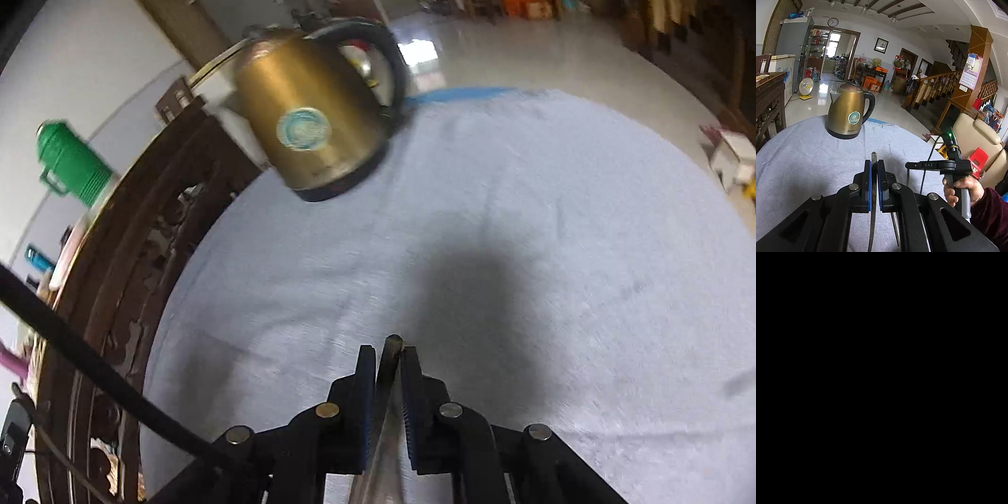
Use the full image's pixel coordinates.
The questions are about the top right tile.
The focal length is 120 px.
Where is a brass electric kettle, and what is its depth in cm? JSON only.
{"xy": [849, 112], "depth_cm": 44.4}
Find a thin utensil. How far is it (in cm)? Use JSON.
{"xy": [908, 176], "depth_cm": 41.0}
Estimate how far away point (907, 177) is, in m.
0.406
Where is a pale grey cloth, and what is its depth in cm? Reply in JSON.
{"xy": [804, 154], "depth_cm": 35.4}
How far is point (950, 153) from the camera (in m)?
0.225
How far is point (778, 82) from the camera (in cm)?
42.0
